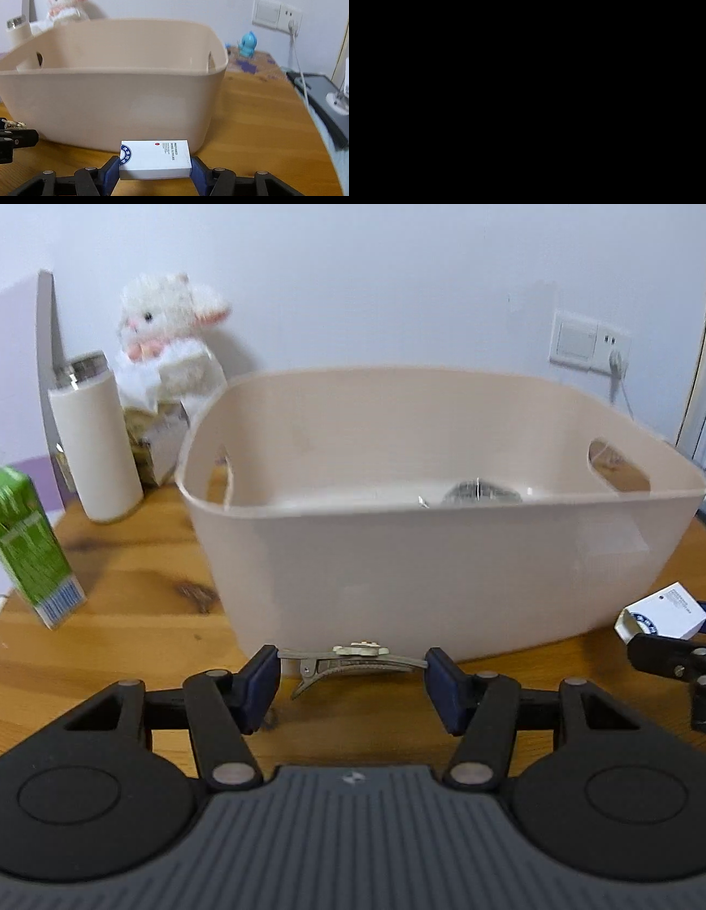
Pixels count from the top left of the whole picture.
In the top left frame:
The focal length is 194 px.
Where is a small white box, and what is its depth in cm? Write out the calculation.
Position in the image: (156, 158)
Edge pixels: (155, 140), (155, 179)
Apparent size = 179 - 140 = 39 px
True size ≈ 2.9 cm
Depth = focal length × true size / apparent size = 194 × 2.9 / 39 = 14.4 cm
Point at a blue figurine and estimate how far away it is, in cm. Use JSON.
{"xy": [248, 44], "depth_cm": 46.5}
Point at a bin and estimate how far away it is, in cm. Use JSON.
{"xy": [110, 100], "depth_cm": 16.2}
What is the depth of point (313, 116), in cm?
38.4
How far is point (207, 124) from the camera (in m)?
0.195
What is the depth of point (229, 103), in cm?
31.4
